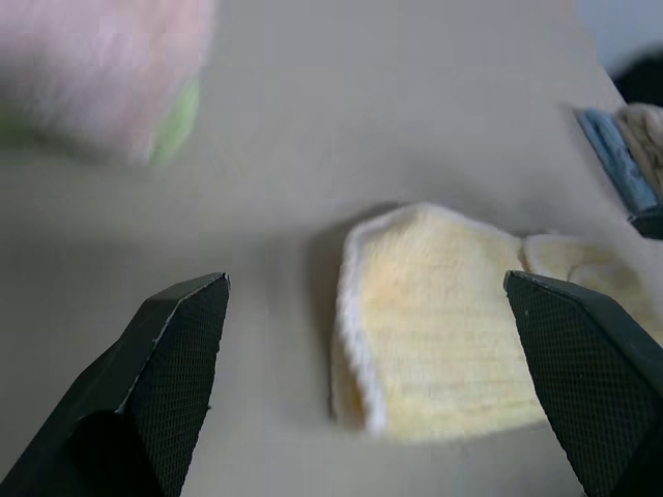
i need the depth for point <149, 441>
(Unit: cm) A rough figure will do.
6
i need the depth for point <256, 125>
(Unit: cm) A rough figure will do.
22
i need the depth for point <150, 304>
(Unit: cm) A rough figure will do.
8
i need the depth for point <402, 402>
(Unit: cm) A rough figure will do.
18
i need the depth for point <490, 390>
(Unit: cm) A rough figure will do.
22
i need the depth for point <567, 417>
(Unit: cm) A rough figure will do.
8
